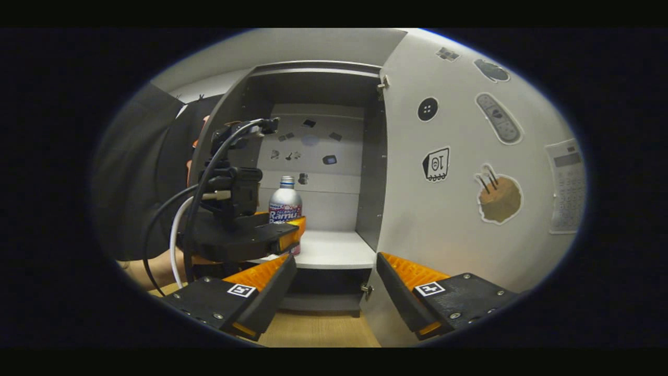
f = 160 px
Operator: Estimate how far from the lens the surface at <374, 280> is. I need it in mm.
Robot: It's about 300 millimeters away.
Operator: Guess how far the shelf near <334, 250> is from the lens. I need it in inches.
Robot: 14.8 inches or so.
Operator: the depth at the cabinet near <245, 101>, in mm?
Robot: The camera is 300 millimeters from the cabinet near <245, 101>.
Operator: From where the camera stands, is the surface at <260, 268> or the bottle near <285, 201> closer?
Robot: The surface at <260, 268>, I think.
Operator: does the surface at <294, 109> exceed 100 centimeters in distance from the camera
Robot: no
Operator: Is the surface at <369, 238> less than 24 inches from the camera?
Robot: yes
